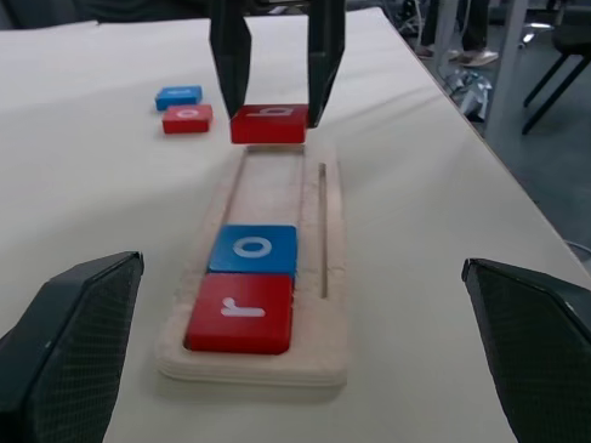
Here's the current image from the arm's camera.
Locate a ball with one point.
ball not found
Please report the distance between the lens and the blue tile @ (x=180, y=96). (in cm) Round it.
35 cm
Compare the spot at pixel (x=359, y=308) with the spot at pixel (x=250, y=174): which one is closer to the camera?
the spot at pixel (x=359, y=308)
